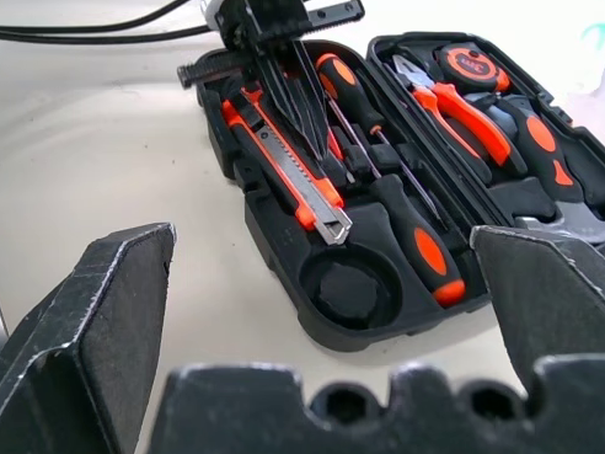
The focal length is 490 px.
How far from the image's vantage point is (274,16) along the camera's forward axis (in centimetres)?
28.8

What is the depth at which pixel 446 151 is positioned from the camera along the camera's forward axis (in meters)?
0.34

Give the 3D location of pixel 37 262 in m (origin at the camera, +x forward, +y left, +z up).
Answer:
(0.258, 0.143, -0.019)

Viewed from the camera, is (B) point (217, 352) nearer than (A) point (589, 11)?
Yes

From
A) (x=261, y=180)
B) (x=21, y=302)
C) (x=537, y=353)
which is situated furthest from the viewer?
(x=261, y=180)

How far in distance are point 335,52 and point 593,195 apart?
0.735ft

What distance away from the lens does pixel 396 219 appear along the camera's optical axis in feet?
0.99

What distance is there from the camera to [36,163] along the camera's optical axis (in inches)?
11.77

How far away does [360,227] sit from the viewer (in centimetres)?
29.5

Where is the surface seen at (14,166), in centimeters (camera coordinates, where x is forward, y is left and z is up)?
(29.3, 17.8, 3.7)

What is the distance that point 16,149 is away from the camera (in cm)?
30.2

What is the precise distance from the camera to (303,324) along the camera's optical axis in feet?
0.86

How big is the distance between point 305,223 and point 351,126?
0.10m

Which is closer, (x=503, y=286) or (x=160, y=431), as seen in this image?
(x=160, y=431)

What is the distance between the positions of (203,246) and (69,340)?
0.23 meters

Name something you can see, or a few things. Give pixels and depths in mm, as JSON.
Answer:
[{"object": "knife", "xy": [288, 171], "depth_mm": 306}]

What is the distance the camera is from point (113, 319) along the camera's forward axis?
67mm

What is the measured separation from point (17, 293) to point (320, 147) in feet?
0.64
